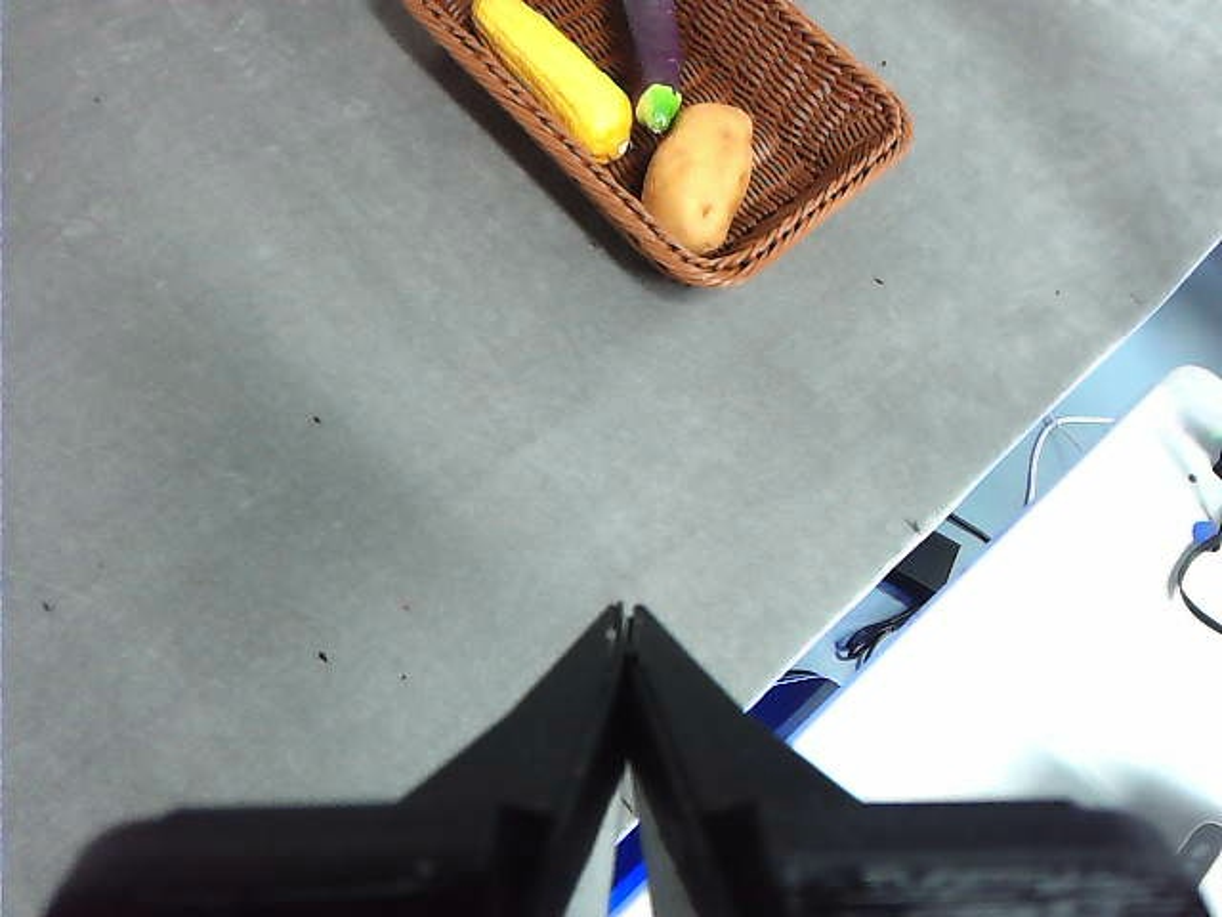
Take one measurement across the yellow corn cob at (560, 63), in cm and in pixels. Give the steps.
Actual size ≈ 3.7 cm
Edges: (532, 92), (578, 46)
Size in the image = √((578 − 532)² + (92 − 46)²) = 65 px
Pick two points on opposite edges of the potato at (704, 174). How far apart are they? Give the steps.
Actual size ≈ 5.4 cm
Edges: (656, 153), (743, 192)
Size in the image = √((743 − 656)² + (192 − 153)²) = 95 px
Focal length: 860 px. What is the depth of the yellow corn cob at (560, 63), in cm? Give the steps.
Distance from the camera = focal length × actual size ÷ size in the image = 860 × 3.7 ÷ 65 = 49.0 cm
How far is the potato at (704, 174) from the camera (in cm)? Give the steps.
Distance from the camera = focal length × actual size ÷ size in the image = 860 × 5.4 ÷ 95 = 48.9 cm
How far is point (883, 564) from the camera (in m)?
0.48
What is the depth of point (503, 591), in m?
0.44
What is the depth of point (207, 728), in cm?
39.0
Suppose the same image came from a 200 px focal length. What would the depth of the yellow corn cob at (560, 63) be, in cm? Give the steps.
Distance from the camera = focal length × actual size ÷ size in the image = 200 × 3.7 ÷ 65 = 11.4 cm
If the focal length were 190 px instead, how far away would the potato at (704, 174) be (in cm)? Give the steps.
Distance from the camera = focal length × actual size ÷ size in the image = 190 × 5.4 ÷ 95 = 10.8 cm
